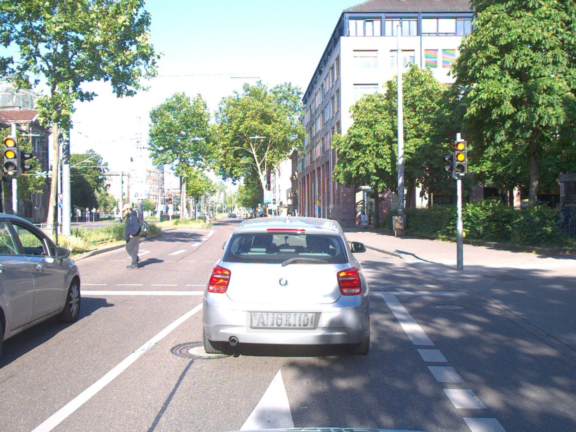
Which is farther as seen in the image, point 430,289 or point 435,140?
point 435,140

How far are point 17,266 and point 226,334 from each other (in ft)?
7.29

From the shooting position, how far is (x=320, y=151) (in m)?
77.8

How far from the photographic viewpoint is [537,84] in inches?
774

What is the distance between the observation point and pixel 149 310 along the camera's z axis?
29.1 feet

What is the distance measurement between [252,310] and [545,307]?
5.70 m

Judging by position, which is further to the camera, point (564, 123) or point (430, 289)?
point (564, 123)

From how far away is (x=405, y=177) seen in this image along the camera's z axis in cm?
4148

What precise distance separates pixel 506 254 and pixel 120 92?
45.2 feet

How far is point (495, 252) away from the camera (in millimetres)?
19971

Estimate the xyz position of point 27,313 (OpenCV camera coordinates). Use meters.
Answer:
(-2.69, 0.96, 6.10)

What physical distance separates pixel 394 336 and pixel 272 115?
73483 millimetres

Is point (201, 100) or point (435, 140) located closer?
point (435, 140)

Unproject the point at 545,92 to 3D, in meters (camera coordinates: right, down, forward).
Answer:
(8.96, -4.09, 19.99)

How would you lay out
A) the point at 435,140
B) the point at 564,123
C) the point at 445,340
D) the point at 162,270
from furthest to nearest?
the point at 435,140 > the point at 564,123 > the point at 162,270 > the point at 445,340

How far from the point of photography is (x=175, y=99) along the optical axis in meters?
61.9

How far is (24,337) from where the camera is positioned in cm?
676

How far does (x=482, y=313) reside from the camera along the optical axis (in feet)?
28.7

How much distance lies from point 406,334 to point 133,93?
15.3m

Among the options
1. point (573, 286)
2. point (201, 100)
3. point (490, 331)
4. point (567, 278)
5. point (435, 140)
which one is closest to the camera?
point (490, 331)

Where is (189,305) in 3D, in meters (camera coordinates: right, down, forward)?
(-1.57, 1.35, 9.28)

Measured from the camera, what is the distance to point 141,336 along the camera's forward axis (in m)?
6.94

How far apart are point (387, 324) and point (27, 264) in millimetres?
4478
